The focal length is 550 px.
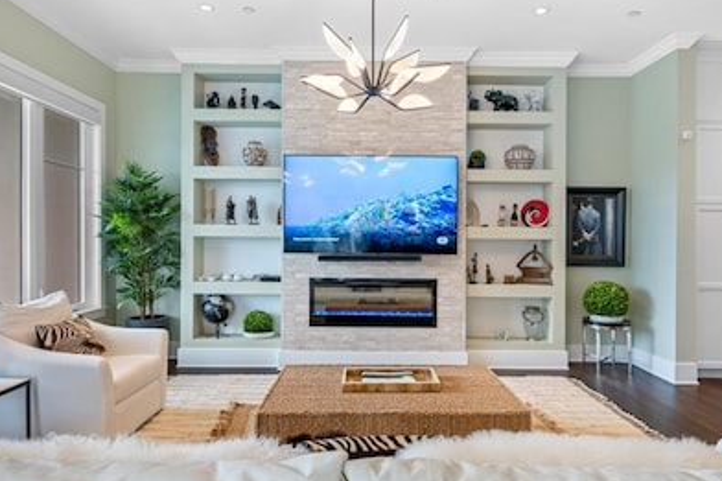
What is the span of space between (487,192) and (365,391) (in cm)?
297

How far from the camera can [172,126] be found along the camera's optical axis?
539 cm

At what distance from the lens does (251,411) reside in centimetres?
372

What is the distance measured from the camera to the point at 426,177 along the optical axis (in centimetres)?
490

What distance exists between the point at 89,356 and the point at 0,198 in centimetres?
178

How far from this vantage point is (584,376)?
473cm

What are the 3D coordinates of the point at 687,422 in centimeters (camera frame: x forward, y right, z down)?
(363, 217, 121)

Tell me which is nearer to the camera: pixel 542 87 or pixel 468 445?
pixel 468 445

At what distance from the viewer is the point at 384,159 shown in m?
4.92

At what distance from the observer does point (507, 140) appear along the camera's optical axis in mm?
5384

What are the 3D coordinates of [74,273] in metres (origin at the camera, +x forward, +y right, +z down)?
(4.90, -2.52, 0.29)

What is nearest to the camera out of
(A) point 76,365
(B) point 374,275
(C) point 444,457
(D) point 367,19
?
(C) point 444,457

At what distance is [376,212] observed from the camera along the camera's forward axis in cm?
490

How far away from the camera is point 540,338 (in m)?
5.22

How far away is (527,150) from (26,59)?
418 centimetres

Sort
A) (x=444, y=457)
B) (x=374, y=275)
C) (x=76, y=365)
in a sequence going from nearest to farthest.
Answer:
(x=444, y=457)
(x=76, y=365)
(x=374, y=275)

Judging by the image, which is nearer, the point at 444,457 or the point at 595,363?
the point at 444,457

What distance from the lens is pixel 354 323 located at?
4996mm

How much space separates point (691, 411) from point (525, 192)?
7.77ft

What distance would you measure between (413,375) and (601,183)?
3256mm

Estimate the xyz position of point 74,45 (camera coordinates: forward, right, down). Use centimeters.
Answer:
(460, -236, -161)

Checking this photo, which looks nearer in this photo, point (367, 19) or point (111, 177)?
point (367, 19)

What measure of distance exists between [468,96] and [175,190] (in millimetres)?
2970
